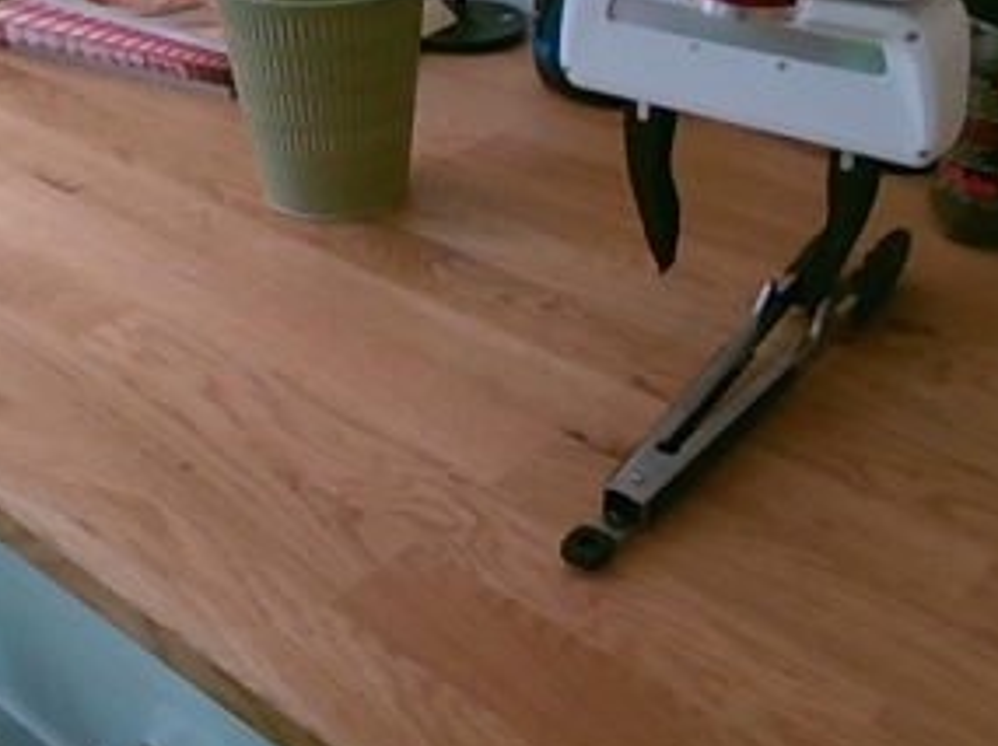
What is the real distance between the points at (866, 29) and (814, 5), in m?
0.025
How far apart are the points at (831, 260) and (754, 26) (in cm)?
12.0
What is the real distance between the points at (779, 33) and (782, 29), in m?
0.002
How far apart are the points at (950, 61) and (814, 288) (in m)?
0.138
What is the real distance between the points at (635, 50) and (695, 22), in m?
0.036
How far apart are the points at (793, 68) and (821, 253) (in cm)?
9.5
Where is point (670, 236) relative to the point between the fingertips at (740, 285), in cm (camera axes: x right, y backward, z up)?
-3.6, -0.7, 2.6
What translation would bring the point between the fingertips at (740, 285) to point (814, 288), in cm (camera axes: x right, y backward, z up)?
3.0, 3.8, -0.3
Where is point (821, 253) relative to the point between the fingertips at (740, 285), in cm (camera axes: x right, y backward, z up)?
3.2, 4.9, 1.4
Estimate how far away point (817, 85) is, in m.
0.619
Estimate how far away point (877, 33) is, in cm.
59.2
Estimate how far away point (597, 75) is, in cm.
68.5
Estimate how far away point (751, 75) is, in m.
0.636
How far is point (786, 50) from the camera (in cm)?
62.1
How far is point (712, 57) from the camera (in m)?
0.644
